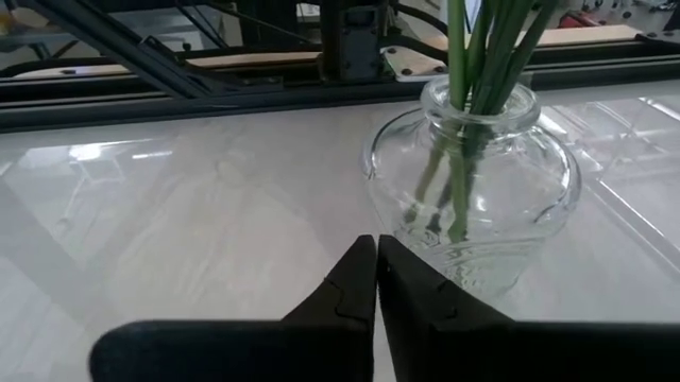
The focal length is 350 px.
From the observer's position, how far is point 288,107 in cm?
29.3

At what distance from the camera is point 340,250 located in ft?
0.600

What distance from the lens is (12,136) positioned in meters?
0.270

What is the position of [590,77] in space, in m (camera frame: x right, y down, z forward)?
(0.234, -0.108, 0.321)

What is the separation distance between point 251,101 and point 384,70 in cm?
11.9

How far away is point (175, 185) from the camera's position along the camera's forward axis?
224 millimetres

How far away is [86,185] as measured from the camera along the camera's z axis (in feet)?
0.738

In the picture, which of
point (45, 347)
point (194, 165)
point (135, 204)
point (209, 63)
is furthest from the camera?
point (209, 63)

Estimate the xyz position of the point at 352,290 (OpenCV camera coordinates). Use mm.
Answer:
(2, 20, 68)

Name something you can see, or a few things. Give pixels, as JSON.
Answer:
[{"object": "clear glass vase", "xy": [500, 213]}]

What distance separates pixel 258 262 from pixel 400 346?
0.378 feet

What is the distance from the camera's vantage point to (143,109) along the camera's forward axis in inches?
10.96

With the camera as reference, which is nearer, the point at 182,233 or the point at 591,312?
the point at 591,312

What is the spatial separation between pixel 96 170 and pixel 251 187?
0.114 meters

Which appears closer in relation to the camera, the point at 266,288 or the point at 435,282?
the point at 435,282

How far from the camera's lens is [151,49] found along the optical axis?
25.4cm

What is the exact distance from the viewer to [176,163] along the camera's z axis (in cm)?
24.2

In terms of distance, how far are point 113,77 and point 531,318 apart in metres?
0.373
